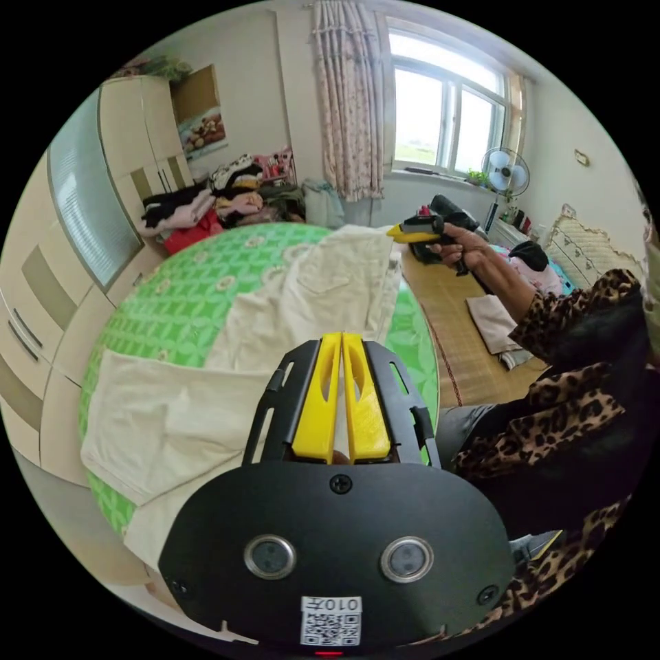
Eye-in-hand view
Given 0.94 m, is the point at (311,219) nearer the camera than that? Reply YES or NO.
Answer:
NO
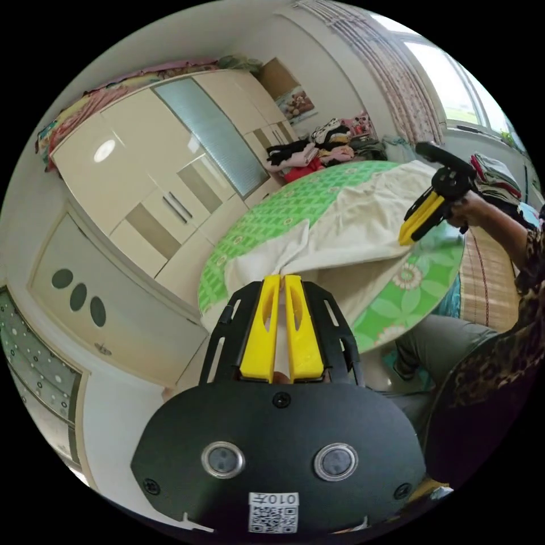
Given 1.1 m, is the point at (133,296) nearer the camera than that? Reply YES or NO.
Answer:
NO
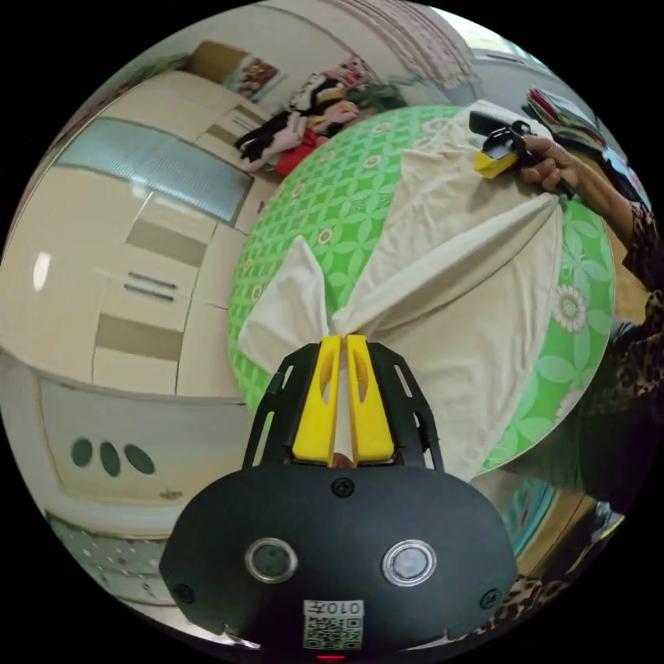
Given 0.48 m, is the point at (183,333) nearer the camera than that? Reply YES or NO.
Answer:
NO
